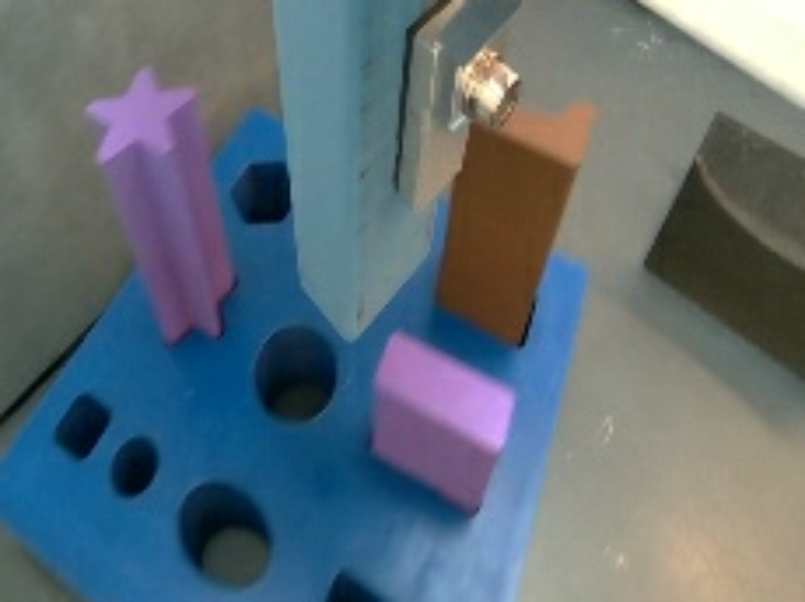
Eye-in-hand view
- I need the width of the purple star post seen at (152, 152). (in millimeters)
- Something like 44 mm.
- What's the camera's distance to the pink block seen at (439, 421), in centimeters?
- It's roughly 21.4 cm from the lens.
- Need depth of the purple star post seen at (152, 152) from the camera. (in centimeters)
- I'd say 21.7 cm.
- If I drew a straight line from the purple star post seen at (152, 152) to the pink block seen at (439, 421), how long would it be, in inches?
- My estimate is 5.4 in.
